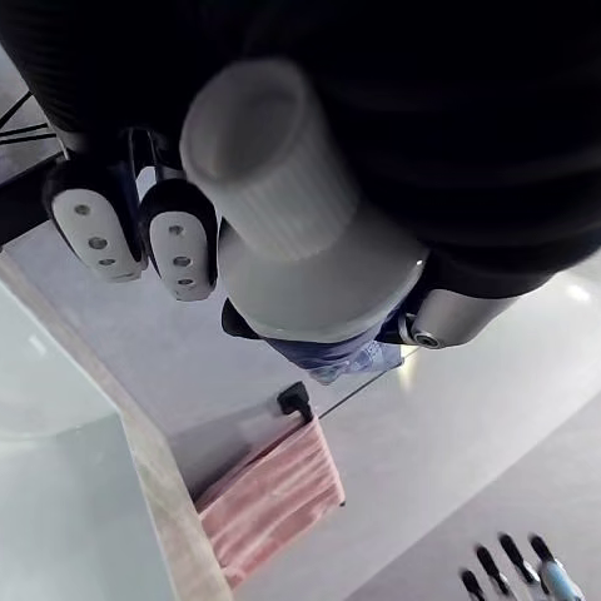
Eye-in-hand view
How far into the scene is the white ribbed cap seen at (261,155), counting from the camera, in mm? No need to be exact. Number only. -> 50
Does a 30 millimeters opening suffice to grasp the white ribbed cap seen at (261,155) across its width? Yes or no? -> yes
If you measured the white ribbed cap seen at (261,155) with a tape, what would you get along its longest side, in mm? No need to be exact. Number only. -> 31
